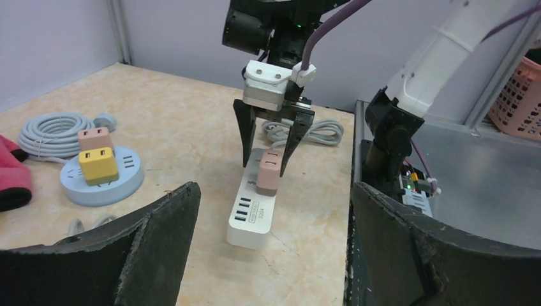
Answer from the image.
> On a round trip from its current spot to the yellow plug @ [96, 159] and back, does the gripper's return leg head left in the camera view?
No
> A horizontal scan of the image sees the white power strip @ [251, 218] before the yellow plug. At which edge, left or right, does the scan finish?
Left
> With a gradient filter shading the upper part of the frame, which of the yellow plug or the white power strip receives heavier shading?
The yellow plug
